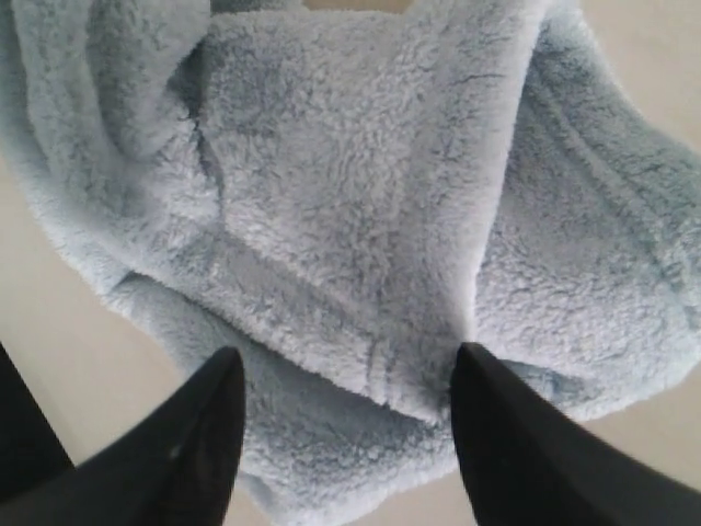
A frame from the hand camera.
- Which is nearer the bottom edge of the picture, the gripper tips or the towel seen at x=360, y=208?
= the gripper tips
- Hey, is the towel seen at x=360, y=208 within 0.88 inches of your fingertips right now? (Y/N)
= N
